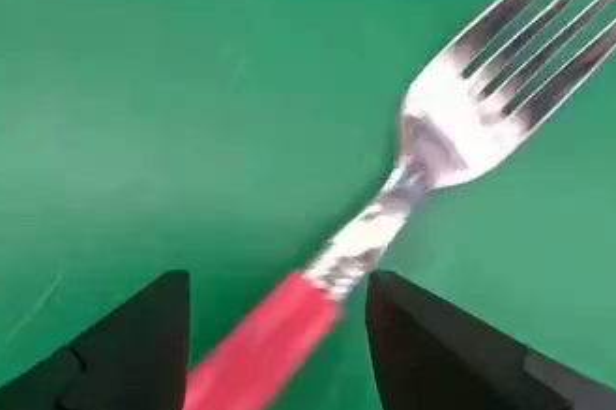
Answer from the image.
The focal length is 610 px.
Before approaching the single pink-handled fork at <469, 117>, the arm must first move 4 cm to the right and 2 cm up.
The gap from the gripper tips to the handle at <261, 351> is around 2 cm.
For the fingertips to be even with the single pink-handled fork at <469, 117>, the arm must advance 4 cm.
